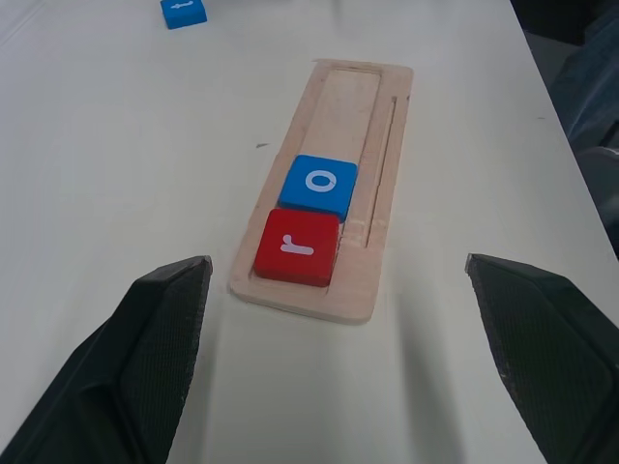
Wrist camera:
Seen from the camera, the point at 390,292 lies at a depth of 5.9 inches.
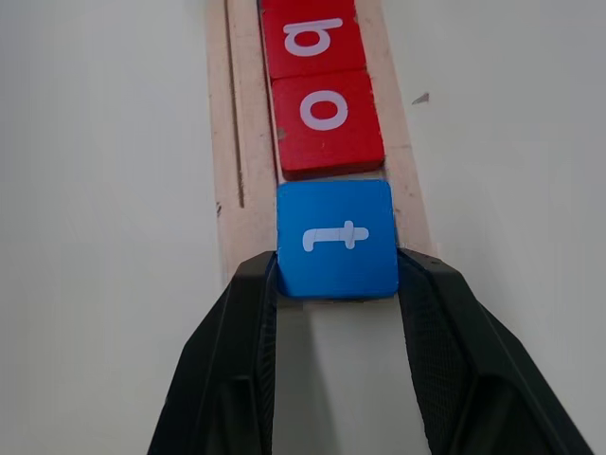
Seen from the camera, the point at 254,236 lies at a depth of 4.2 inches.
